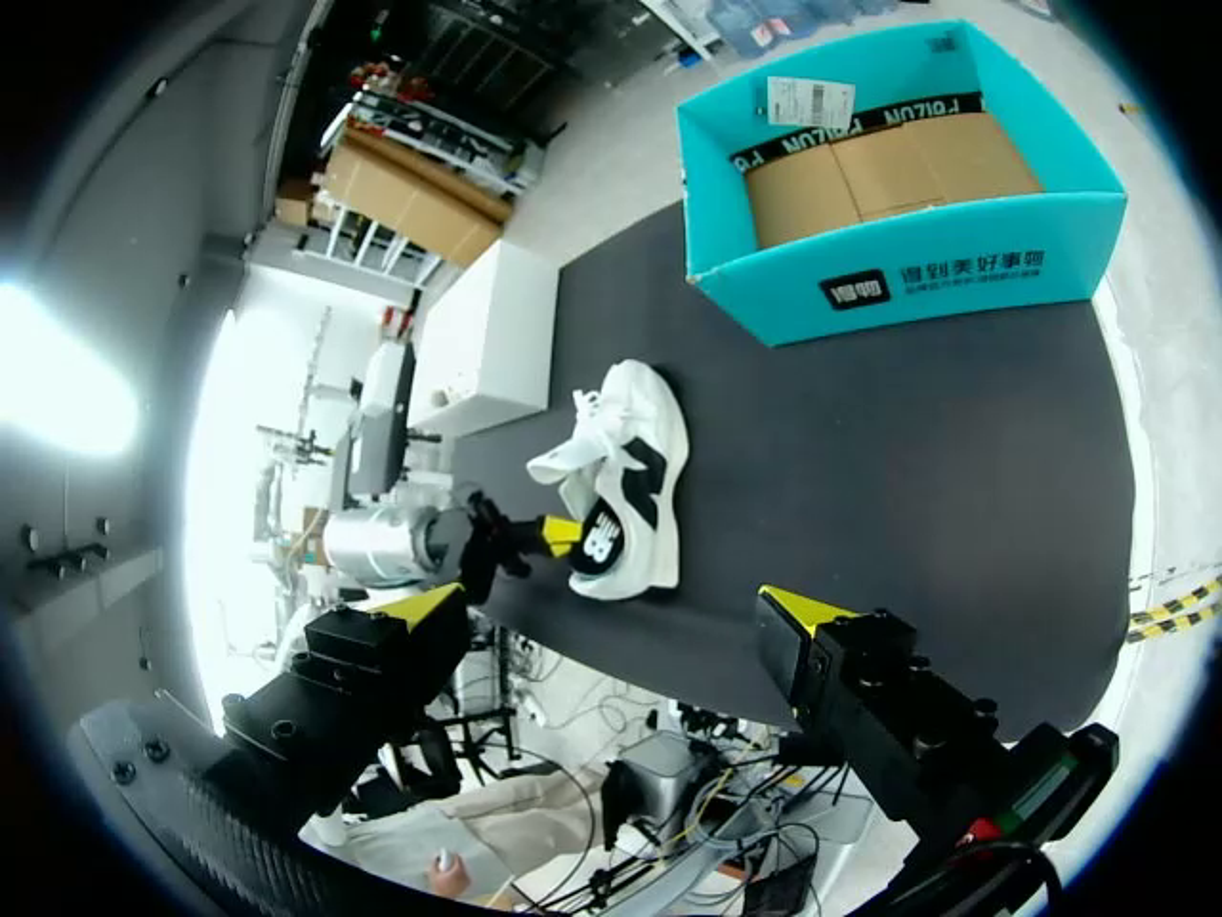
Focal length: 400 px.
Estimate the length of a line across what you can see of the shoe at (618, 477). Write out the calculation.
Actual size ≈ 24.9 cm
Endpoints: (587, 393), (659, 588)
Size in the image = √((659 - 587)² + (588 - 393)²) = 208 px
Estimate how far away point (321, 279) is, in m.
3.777
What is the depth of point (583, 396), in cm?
49.3
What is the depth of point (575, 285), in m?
0.705
